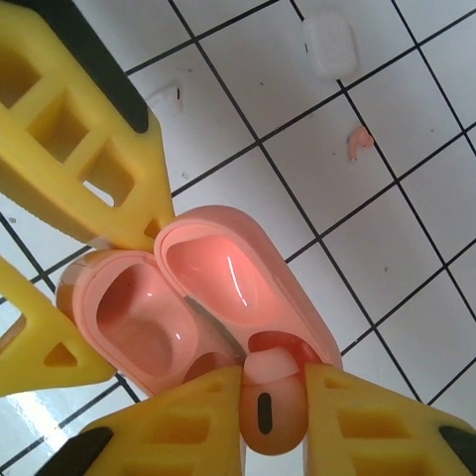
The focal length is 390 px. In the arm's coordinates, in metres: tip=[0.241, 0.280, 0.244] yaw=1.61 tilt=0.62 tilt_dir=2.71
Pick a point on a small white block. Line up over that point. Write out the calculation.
Small white block: pixel (329, 40)
Spot straight below the gripper: (273, 386)
Offset right in the picture: about 0.125 m
Offset up in the picture: about 0.232 m
Picture right, in the arm's axes = (cos(yaw), sin(yaw)) = (cos(1.61), sin(1.61)) = (-0.039, 0.999)
Picture up, in the arm's axes = (-sin(yaw), cos(yaw)) = (-0.999, -0.039)
Move = offset right * picture right + offset up * picture up = 0.125 * (-0.039, 0.999) + 0.232 * (-0.999, -0.039) = (-0.237, 0.116) m
Target = tip + move = (0.241, 0.280) + (-0.237, 0.116) = (0.004, 0.396) m
Length of the move = sqrt((-0.237)^2 + 0.116^2) = 0.264 m
Lined up before moving (within 0.02 m)? 0.264 >= 0.02, so no
